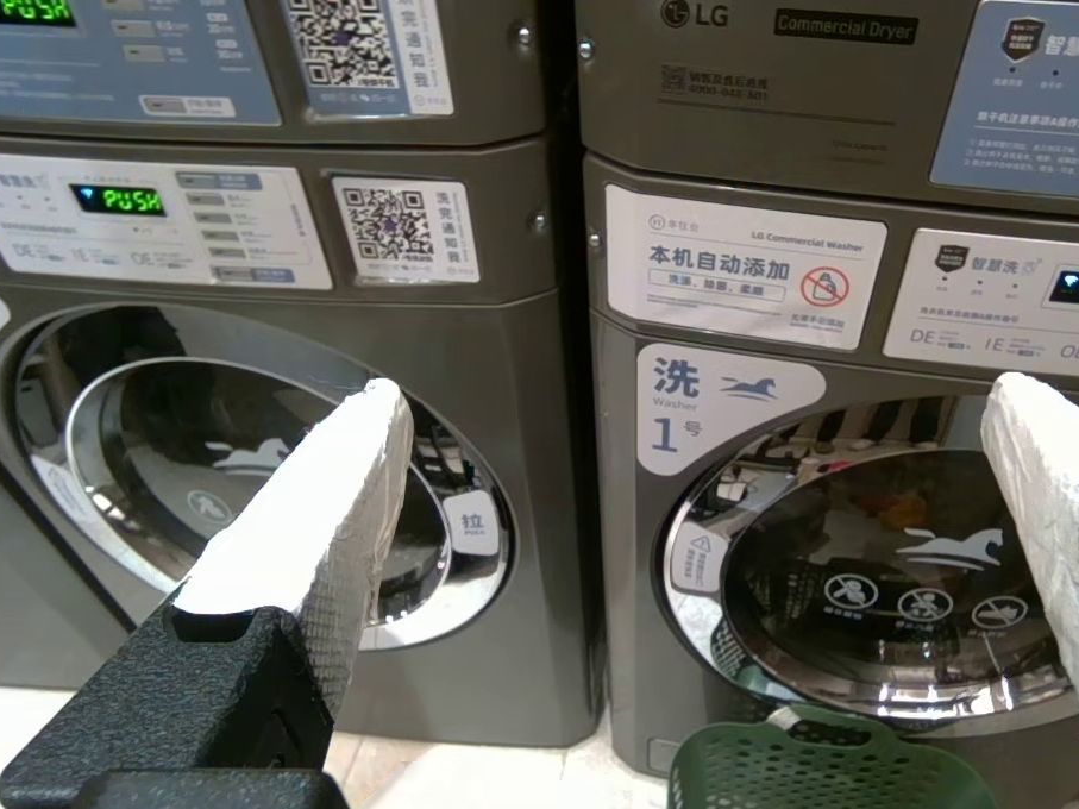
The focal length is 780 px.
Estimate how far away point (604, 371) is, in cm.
66.2
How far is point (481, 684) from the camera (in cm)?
108.3
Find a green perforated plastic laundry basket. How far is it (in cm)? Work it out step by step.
Position in the image: (828, 778)
Opposite edges: (670, 773), (979, 773)
Apparent size = 979 − 670 = 309 px
Real size ≈ 36.7 cm
Distance = focal length × real size ÷ apparent size = 780 × 36.7 ÷ 309 = 92.6 cm
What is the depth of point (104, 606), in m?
1.156
